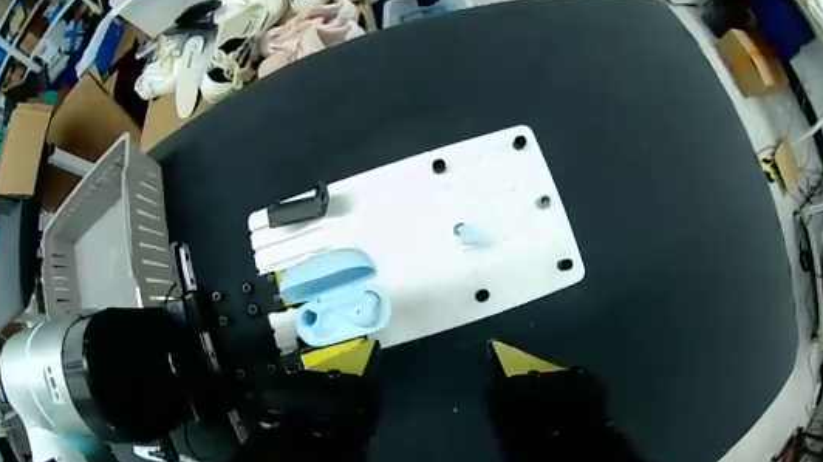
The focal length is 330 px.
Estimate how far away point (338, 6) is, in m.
0.55
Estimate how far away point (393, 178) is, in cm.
29.7
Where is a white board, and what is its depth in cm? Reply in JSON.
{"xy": [399, 212], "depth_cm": 29.1}
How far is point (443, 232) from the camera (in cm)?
28.7
